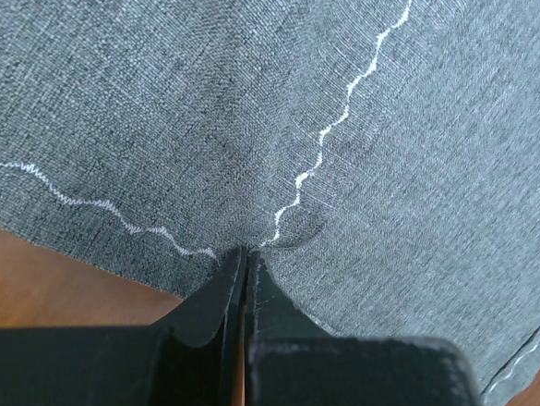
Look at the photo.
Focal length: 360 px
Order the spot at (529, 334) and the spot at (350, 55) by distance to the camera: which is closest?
the spot at (350, 55)

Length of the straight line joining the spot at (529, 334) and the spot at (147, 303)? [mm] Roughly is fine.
approx. 225 millimeters

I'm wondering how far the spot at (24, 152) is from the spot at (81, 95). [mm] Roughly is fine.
approx. 27 millimeters

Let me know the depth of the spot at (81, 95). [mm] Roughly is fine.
approx. 120 millimeters

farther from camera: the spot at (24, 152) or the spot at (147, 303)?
the spot at (147, 303)

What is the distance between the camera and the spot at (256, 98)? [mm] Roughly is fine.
approx. 135 millimeters

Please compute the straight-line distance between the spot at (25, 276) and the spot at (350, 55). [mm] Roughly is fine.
approx. 150 millimeters

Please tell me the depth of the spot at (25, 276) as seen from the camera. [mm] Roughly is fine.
approx. 134 millimeters

